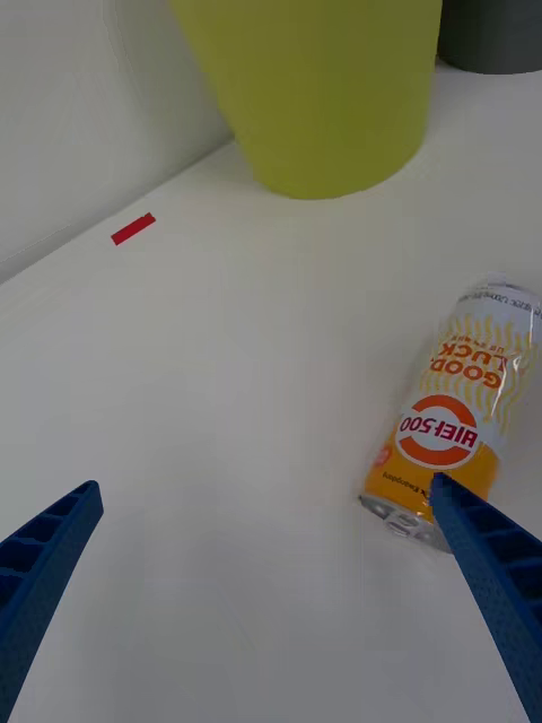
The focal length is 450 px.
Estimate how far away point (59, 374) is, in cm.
35.7
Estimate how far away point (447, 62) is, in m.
0.419
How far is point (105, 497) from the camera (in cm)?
28.9
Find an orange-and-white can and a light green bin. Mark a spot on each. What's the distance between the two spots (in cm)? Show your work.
Orange-and-white can: at (459, 424), depth ≈ 20.1 cm
Light green bin: at (315, 90), depth ≈ 28.4 cm
Gap in the image plane ≈ 21.1 cm
Depth gap = 28.4 - 20.1 = 8.3 cm
Total distance = √(gap in the image plane² + depth gap²) = √(21.1² + 8.3²) = 22.7 cm
